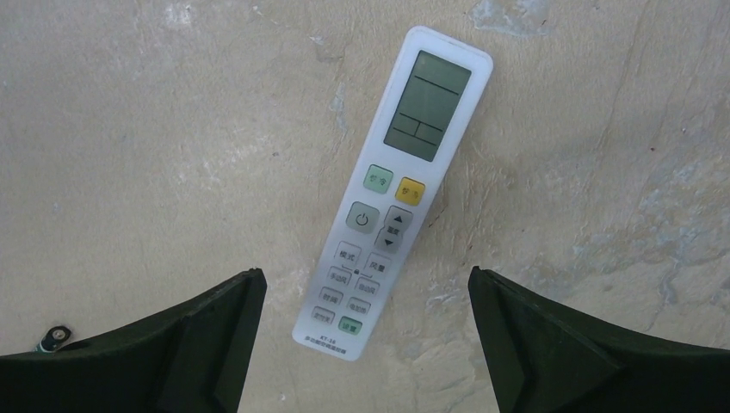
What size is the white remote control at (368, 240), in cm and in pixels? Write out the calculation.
True size ≈ 14.7 cm
Edges: (321, 350), (455, 39)
Size in the image = √((455 − 321)² + (350 − 39)²) = 339 px
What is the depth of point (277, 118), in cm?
16.7
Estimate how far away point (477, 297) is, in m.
0.143
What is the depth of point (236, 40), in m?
0.158
